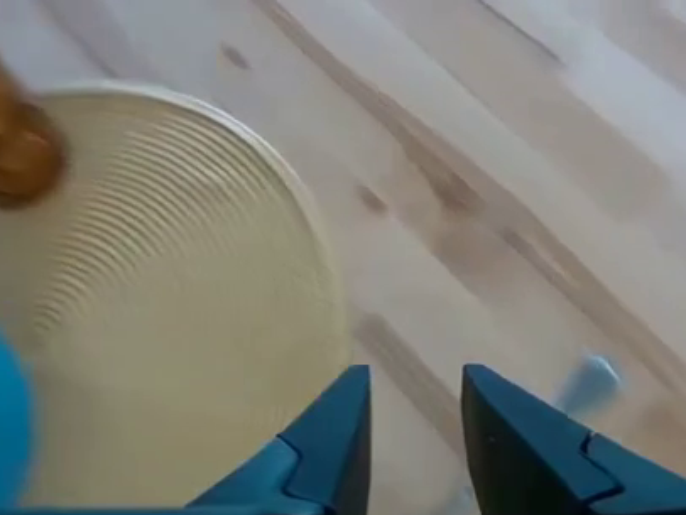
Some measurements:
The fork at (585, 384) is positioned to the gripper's right.
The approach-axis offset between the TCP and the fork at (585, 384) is 151 mm.
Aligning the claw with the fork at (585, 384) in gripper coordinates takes 95 mm right and 82 mm down.
